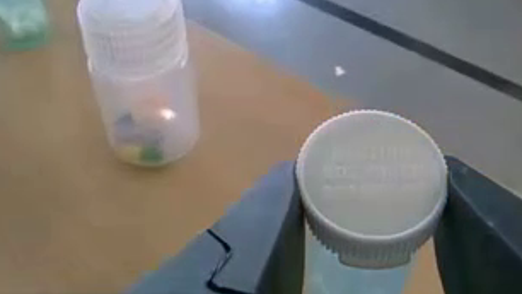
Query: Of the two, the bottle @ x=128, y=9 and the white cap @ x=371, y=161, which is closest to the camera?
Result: The white cap
